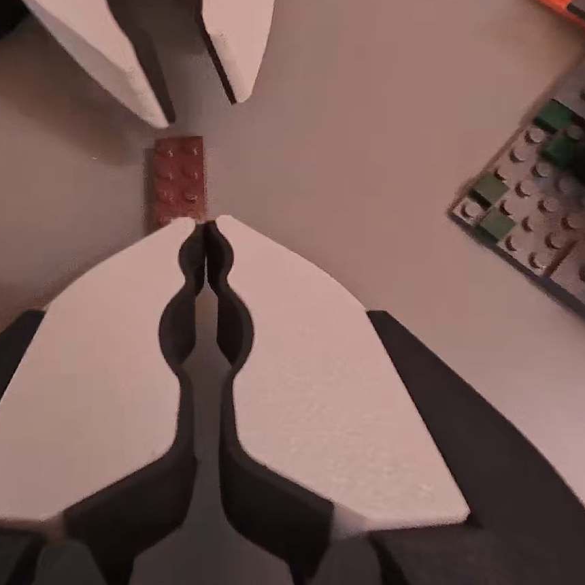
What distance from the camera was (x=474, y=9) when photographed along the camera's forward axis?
0.640ft

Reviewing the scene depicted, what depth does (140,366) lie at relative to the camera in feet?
0.270

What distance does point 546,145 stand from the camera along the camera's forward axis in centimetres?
18.1

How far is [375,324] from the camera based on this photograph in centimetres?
9.7

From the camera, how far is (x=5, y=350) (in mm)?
82

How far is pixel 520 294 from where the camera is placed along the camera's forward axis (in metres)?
0.177

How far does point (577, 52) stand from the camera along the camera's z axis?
0.637ft

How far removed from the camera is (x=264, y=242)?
0.115 meters

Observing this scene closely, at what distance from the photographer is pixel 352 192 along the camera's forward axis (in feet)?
0.592

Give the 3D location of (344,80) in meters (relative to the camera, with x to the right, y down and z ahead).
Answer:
(0.016, -0.074, 0.188)
